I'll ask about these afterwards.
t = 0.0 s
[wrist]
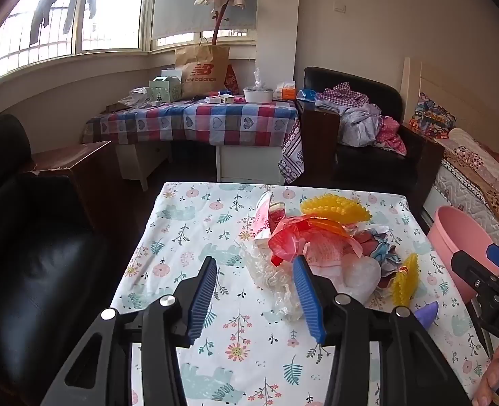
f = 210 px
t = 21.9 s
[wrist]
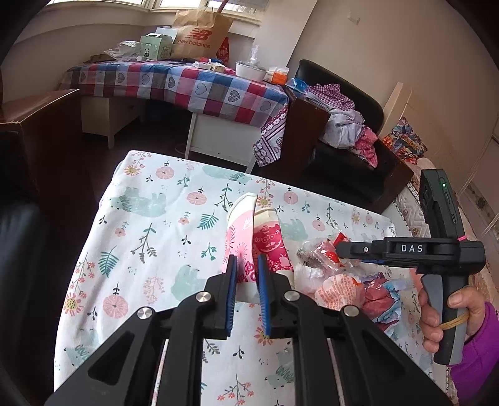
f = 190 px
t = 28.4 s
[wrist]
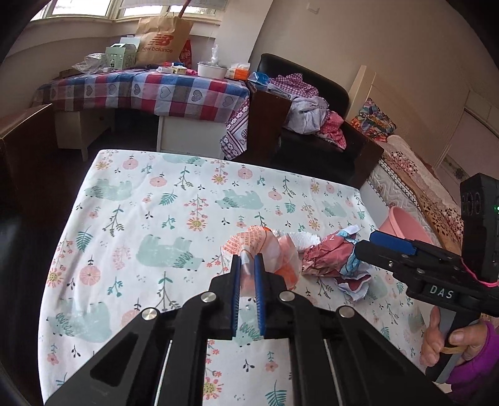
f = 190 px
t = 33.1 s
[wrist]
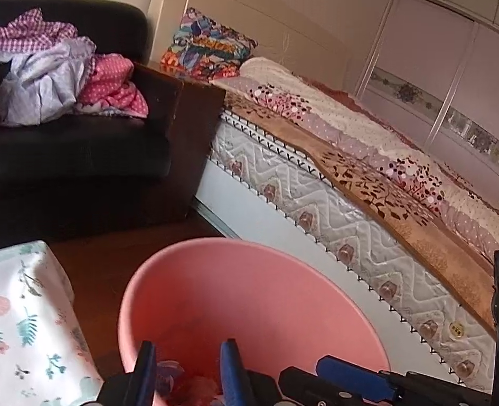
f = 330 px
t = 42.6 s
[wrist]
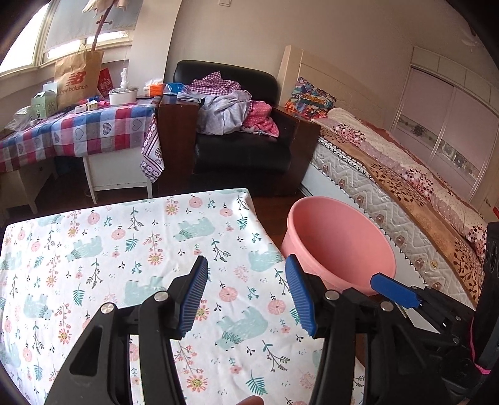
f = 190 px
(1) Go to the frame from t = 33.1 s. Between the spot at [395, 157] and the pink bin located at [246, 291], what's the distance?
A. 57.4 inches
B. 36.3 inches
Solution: B. 36.3 inches
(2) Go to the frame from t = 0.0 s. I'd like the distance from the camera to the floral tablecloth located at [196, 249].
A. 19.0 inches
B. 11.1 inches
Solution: B. 11.1 inches
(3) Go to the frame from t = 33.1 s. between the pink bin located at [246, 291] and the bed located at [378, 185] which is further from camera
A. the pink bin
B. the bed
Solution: B. the bed
